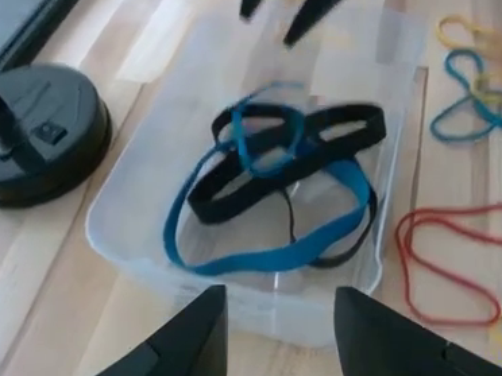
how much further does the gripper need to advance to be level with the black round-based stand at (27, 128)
23.1 centimeters
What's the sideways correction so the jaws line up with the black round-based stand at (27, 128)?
left by 17.0 centimeters
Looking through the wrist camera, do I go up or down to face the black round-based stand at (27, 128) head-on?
up
